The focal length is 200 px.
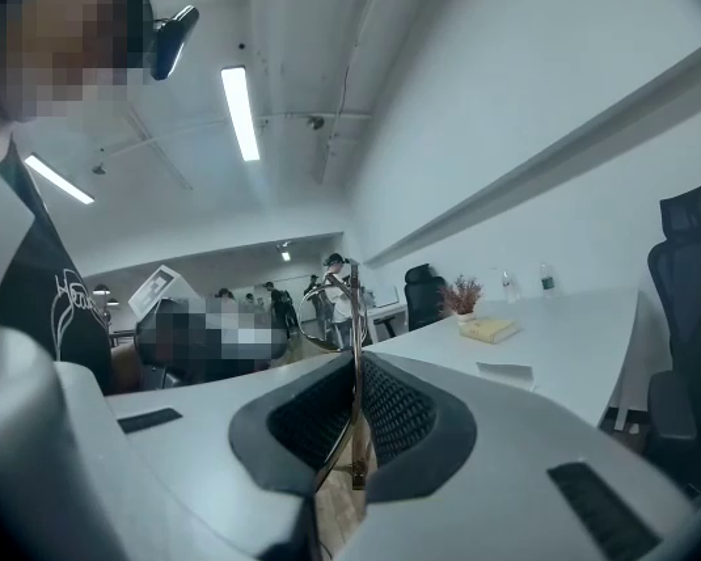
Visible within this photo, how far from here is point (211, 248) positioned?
2.886 m

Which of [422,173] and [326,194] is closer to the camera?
[422,173]

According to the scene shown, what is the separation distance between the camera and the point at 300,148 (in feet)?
8.294

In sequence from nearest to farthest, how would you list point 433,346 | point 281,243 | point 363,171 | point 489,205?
point 433,346
point 489,205
point 363,171
point 281,243

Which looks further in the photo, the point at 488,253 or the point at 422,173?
the point at 422,173

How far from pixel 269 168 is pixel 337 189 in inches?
50.38

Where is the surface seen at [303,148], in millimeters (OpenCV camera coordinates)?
(-730, -1945, 2537)

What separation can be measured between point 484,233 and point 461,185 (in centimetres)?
37.9

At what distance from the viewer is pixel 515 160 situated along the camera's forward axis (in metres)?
0.710

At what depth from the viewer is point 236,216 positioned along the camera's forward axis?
9.888 ft

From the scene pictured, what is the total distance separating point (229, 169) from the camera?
2.643 m

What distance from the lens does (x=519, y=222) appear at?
0.916 metres

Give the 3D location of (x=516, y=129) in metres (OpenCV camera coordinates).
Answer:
(0.840, -0.744, 0.629)

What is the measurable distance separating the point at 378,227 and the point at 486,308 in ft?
5.674

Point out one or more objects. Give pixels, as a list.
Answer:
- glasses (355, 321)

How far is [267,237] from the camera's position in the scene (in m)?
3.117

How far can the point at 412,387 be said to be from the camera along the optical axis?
3.01 inches

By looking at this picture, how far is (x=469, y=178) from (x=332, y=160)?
2.370m
